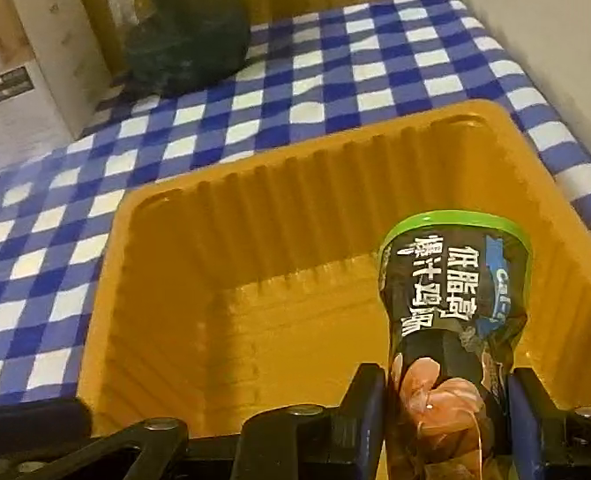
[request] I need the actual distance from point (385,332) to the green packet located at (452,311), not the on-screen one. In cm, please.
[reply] about 17.6 centimetres
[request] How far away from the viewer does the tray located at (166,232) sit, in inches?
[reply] about 14.2 inches
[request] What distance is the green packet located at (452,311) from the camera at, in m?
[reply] about 0.150 metres
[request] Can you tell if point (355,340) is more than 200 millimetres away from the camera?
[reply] yes
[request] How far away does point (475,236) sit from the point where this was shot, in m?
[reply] about 0.167 metres
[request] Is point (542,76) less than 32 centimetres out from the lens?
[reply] no
